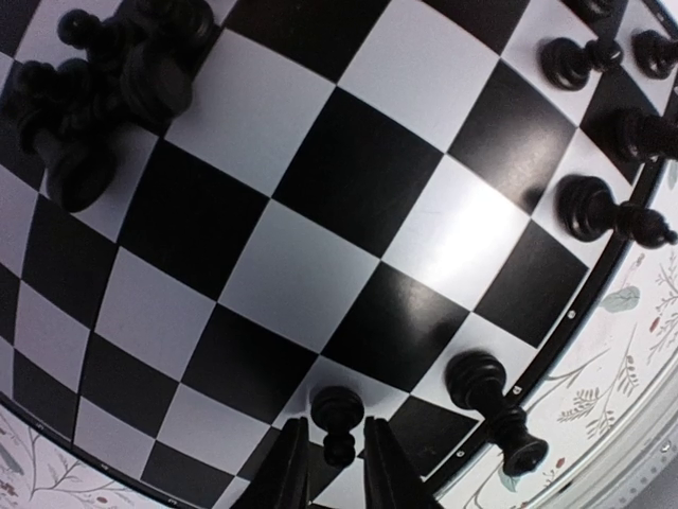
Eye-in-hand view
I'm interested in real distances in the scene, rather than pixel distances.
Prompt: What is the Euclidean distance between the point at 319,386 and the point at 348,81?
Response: 8.3 cm

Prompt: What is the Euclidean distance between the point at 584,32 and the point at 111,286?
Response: 15.9 cm

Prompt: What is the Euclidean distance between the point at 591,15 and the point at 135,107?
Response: 12.7 cm

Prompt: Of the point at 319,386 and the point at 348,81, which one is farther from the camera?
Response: the point at 319,386

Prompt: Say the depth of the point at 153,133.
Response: 8.0 cm

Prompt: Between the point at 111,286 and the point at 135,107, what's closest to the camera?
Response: the point at 135,107

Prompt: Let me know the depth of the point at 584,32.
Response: 7.8 cm

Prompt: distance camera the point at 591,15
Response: 7.4 cm

